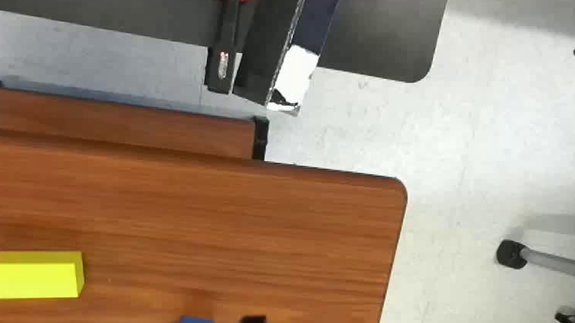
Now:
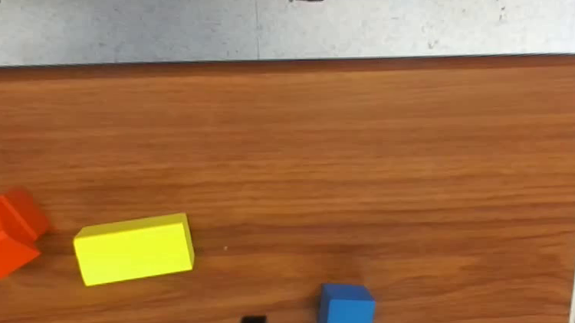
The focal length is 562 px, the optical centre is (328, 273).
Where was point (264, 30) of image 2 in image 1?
hidden
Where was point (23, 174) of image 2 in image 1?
out of view
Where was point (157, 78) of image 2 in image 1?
[71, 154]
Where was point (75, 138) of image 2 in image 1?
[1, 186]
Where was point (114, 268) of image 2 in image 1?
[18, 288]
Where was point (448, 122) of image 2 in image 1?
[290, 216]
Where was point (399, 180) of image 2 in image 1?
[249, 250]
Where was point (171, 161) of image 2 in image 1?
[74, 213]
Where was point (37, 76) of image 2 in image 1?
out of view
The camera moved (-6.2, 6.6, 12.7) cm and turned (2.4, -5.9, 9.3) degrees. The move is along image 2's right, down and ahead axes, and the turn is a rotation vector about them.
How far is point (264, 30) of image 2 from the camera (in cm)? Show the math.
Match in image 1: hidden, so can't triangulate
Estimated depth ≈ 95.7 cm
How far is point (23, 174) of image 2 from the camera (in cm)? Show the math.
Match in image 1: out of view, so can't triangulate
Estimated depth ≈ 31.6 cm
